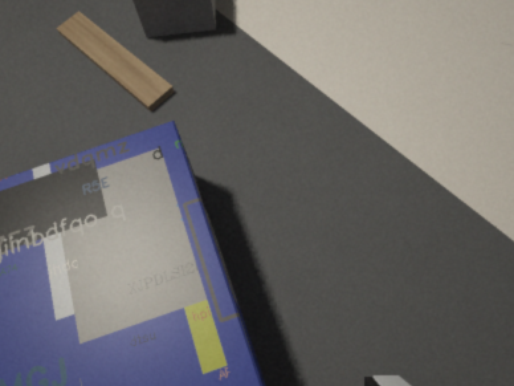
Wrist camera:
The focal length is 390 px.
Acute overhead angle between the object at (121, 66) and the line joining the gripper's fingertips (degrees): 46
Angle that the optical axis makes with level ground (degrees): 65
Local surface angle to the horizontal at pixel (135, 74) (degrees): 0
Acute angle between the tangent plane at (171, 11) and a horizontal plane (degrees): 90
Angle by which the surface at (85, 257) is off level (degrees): 0
